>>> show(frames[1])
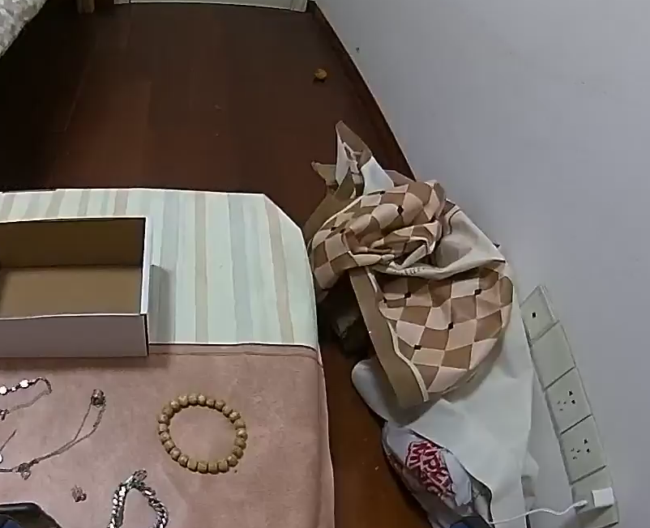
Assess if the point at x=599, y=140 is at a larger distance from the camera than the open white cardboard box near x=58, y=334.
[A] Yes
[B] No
A
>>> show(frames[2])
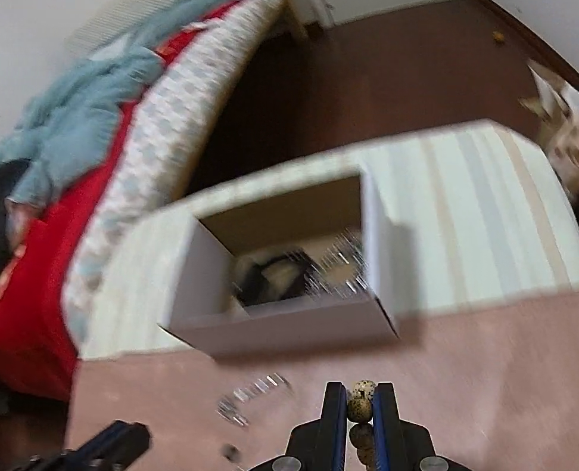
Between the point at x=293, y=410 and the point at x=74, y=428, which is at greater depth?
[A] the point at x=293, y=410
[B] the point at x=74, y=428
B
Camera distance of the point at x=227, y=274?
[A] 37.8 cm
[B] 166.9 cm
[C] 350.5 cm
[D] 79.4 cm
A
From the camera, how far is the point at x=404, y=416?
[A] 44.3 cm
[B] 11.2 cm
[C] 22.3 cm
C
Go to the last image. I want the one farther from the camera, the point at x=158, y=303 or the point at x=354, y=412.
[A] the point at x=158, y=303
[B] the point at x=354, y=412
A
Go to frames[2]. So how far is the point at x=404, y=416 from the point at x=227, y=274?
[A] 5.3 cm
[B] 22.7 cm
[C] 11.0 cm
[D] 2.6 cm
B
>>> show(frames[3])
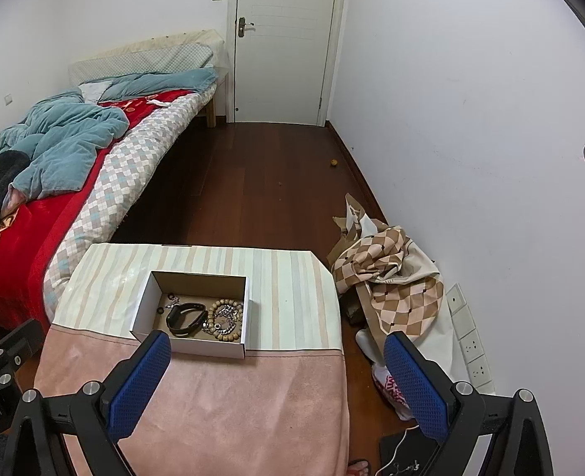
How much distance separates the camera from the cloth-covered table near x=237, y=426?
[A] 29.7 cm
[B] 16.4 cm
A
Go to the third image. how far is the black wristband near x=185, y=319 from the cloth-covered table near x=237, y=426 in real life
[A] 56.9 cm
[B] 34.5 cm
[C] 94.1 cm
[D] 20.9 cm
D
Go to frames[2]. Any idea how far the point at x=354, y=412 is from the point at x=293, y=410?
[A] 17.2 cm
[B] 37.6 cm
A
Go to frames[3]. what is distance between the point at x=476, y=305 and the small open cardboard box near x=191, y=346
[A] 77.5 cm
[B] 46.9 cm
A
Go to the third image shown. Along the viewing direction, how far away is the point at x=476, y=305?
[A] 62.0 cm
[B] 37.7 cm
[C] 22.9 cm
A
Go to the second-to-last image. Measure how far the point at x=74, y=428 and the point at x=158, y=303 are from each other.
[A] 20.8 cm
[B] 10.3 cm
A
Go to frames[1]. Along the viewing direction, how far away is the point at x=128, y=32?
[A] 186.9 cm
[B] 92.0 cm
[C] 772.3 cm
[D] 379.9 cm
A
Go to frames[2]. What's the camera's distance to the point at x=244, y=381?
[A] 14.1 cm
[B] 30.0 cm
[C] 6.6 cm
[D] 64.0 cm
B
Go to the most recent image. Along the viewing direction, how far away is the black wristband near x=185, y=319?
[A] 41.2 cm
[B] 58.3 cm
A
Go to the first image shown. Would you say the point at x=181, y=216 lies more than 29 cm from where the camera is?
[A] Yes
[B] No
A
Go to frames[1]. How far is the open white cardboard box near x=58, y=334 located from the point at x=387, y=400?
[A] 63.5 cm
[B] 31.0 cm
A
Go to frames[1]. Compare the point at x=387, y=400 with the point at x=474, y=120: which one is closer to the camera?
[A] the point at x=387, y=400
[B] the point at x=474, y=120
A
